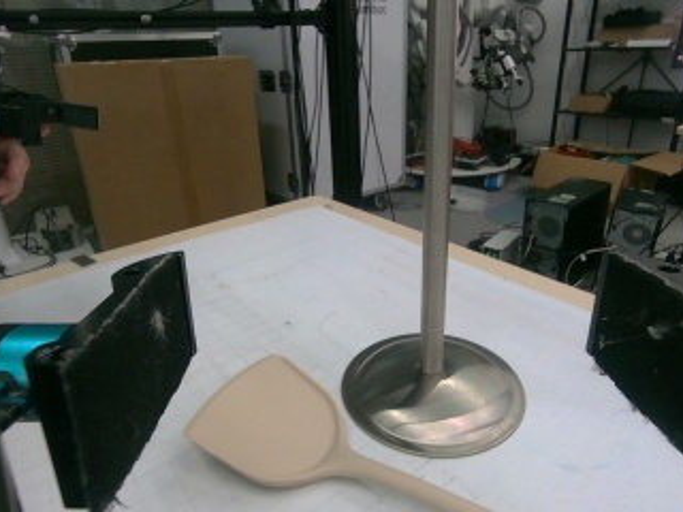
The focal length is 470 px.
### Pick the farther one: the surface at [214, 56] or the spatula @ [287, 436].
the surface at [214, 56]

### Which lies at the greater depth: the surface at [167, 94] or the surface at [378, 105]?
the surface at [378, 105]

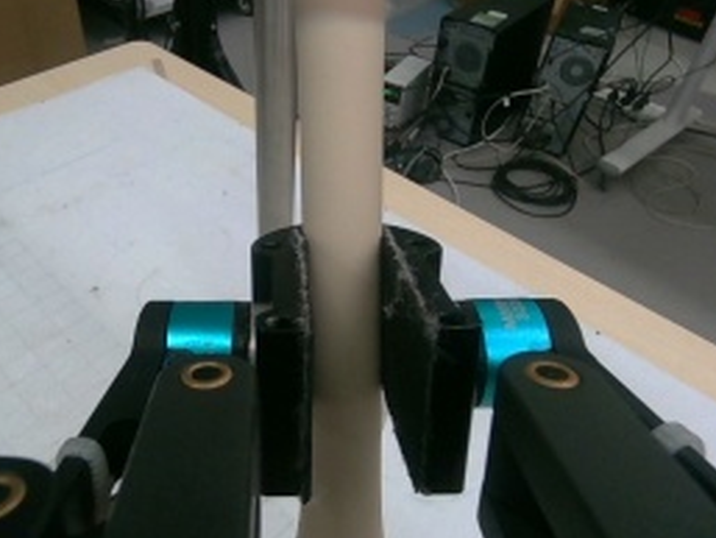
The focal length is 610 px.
### Pick the farther one: the handle @ [341, 132] or the pole @ [274, 59].
the pole

### Which lies at the greater depth: the surface at [511, 269] or the surface at [430, 483]?
the surface at [511, 269]

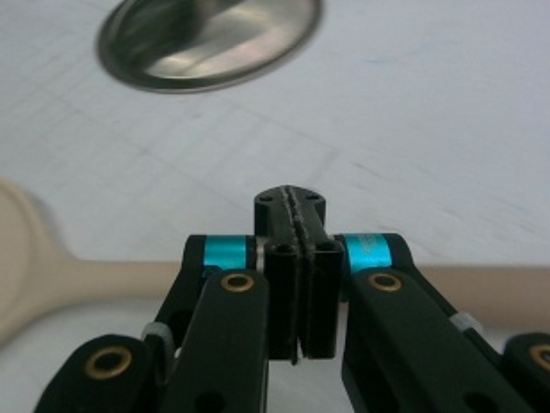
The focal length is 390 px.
### Pick the farther one: the surface at [184, 86] or the handle @ [116, 278].
the surface at [184, 86]

### Which lies at the greater depth: the surface at [412, 170] or the surface at [344, 278]?
the surface at [412, 170]

